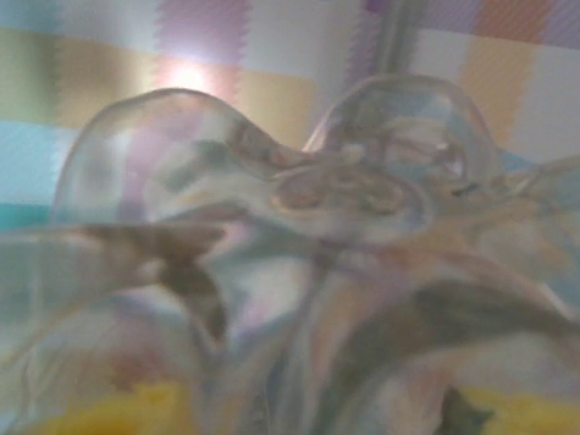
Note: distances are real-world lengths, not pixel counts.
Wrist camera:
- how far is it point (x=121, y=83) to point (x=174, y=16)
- About 8.7 centimetres, straight-line.
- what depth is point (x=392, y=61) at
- It's 54.3 centimetres away.
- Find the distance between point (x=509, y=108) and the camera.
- 39.0 centimetres, roughly.
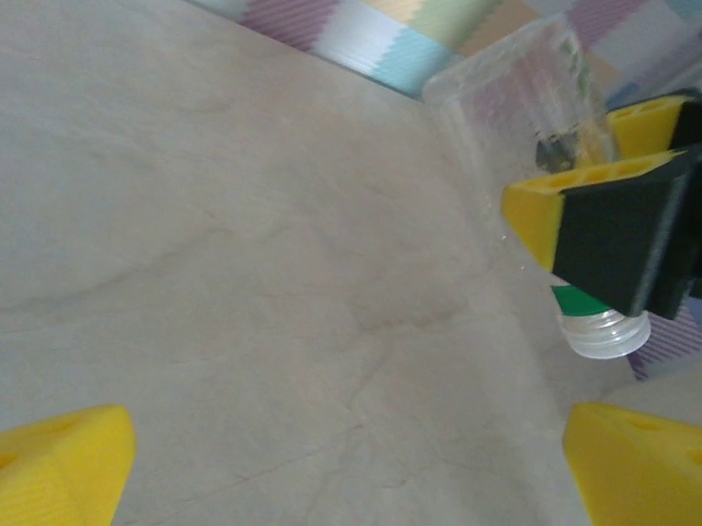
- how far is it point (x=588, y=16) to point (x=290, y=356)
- About 56.4 centimetres, straight-line.
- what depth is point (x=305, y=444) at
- It's 29.9 centimetres away.
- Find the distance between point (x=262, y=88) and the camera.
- 44.1 centimetres, roughly.
